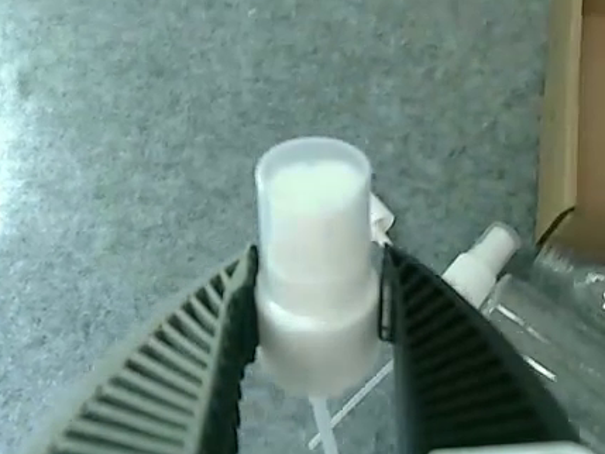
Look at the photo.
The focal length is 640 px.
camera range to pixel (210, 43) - 13.4 inches.
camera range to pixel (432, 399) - 3.6 inches.
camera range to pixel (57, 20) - 13.7 inches.
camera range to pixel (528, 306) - 11.4 inches.
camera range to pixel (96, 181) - 12.7 inches.
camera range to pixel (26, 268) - 12.3 inches.
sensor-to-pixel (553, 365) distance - 11.1 inches.
